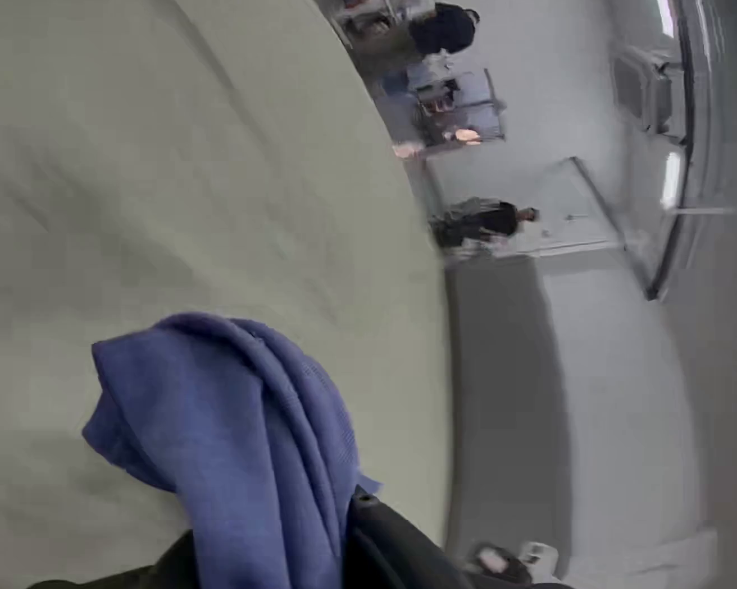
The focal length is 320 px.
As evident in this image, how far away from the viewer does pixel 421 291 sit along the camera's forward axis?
1.183 metres

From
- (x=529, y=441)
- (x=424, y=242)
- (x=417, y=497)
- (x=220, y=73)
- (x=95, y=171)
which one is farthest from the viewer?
(x=424, y=242)

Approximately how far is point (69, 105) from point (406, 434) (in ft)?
2.768

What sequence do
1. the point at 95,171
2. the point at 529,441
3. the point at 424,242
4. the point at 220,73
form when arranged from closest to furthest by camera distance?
the point at 95,171 → the point at 220,73 → the point at 529,441 → the point at 424,242

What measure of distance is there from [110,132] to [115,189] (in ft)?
0.191

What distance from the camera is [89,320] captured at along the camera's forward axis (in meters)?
0.157

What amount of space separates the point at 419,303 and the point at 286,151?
74.9cm

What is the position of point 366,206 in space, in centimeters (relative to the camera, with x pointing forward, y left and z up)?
(77.8, 0.0, 21.8)

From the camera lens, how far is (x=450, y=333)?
1.475 metres

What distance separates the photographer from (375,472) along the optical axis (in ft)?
1.761

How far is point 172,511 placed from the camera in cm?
17.6

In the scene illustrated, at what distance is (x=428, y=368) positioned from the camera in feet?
3.415

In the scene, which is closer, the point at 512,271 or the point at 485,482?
the point at 485,482

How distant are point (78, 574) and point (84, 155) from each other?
12.28 inches

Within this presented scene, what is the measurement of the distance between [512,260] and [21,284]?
1.800m

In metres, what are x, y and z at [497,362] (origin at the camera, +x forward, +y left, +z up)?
(1.300, -0.562, -0.272)

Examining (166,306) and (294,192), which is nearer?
(166,306)

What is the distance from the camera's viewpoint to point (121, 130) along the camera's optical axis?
197mm

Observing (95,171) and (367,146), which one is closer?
(95,171)

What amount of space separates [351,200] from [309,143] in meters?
0.167

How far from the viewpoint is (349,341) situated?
533 millimetres

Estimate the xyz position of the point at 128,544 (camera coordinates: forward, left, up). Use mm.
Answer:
(132, 164, -178)

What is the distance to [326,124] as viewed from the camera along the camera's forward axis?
65.7 centimetres
